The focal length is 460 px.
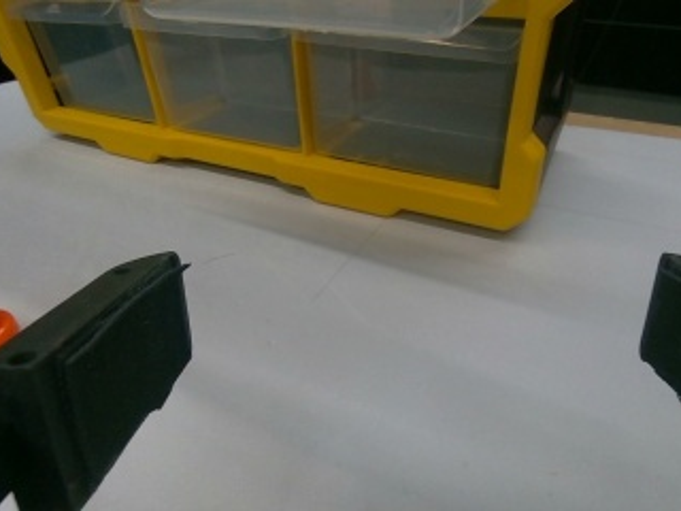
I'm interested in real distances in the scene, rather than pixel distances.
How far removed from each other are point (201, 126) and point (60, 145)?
14.5cm

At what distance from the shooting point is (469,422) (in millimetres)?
158

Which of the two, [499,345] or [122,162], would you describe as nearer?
[499,345]

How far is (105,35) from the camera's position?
31.2 centimetres

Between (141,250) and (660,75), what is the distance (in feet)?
3.45

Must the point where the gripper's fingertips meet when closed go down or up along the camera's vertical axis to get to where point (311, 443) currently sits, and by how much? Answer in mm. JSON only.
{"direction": "down", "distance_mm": 57}

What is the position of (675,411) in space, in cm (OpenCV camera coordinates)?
(11.9, 5.6, 15.5)

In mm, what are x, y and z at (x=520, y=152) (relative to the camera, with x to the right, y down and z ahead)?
(84, -48, 209)

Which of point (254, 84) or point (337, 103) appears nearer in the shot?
point (337, 103)

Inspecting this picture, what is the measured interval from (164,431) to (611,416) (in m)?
0.16

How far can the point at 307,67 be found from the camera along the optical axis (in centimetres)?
25.0

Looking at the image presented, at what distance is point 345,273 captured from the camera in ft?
0.76

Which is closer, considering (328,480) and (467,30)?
(328,480)

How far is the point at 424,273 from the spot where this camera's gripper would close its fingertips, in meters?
0.12

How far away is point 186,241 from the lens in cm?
26.2

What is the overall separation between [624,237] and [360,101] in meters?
0.16

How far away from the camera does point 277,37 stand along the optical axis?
0.25 metres

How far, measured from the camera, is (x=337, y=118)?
10.21 inches

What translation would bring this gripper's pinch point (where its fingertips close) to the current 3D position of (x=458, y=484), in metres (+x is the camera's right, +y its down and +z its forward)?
(0.019, 0.065, 0.030)

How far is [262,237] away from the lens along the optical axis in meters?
0.26

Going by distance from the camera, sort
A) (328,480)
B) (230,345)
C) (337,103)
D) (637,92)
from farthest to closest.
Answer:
(637,92) → (337,103) → (230,345) → (328,480)

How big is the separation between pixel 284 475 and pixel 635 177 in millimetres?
287

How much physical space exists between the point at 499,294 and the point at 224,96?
0.666 ft

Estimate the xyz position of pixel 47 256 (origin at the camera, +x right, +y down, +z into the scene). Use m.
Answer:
(-0.155, 0.001, 0.258)

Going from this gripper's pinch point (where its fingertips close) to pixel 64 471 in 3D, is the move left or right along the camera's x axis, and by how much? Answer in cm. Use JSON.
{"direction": "left", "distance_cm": 5.2}

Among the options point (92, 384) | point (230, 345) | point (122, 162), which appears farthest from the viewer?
point (122, 162)

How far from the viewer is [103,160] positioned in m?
0.36
